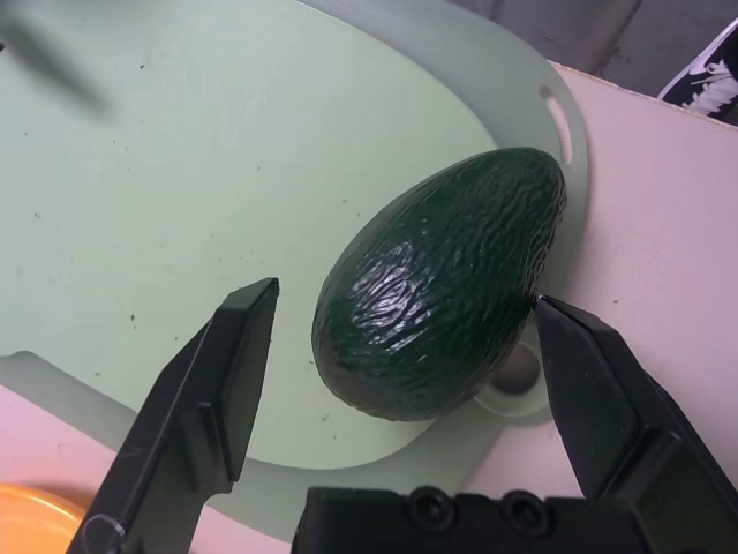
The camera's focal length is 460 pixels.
Input: What is the distance between the camera and the spot at (46, 296), in cm? Answer in a sentence.
Output: The camera is separated from the spot at (46, 296) by 21.6 centimeters.
Input: From the spot at (593, 84), how far is the spot at (356, 473), in cm? Answer in a sentence.
Output: Going straight from the spot at (593, 84) to the spot at (356, 473) covers 16.9 centimeters.
Input: Find the real distance, not the image one, between the spot at (115, 291) and the spot at (276, 404). Give it in cm. Answer in a sentence.
Output: Taking depth into account, the spot at (115, 291) and the spot at (276, 404) are 9.1 centimeters apart.
Input: Given the spot at (276, 404) and the spot at (593, 84), return the one farther from the camera. Answer in a sentence.
Output: Looking at the spot at (276, 404) and the spot at (593, 84), the one further back is the spot at (276, 404).
Input: Which sits in front relative to the camera, the spot at (356, 473) or the spot at (684, 448)? Answer in a sentence.
Output: Comparing the spot at (356, 473) with the spot at (684, 448), the nearer to the camera is the spot at (684, 448).
